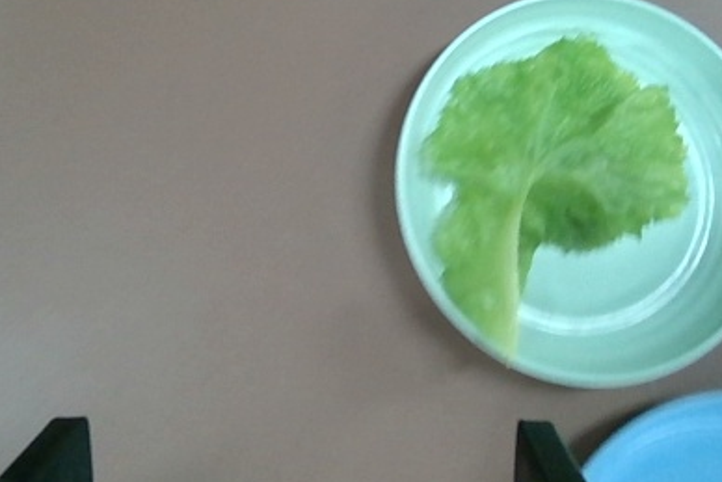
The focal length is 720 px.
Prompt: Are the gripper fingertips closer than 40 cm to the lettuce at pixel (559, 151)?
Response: Yes

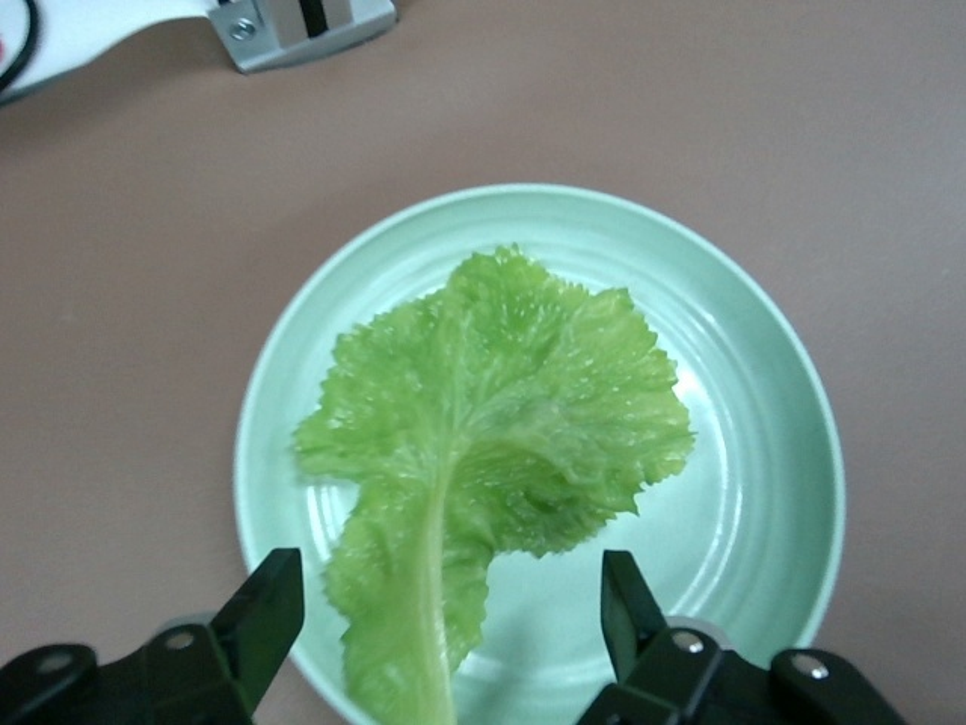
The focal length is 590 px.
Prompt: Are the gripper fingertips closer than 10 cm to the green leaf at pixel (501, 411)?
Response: Yes

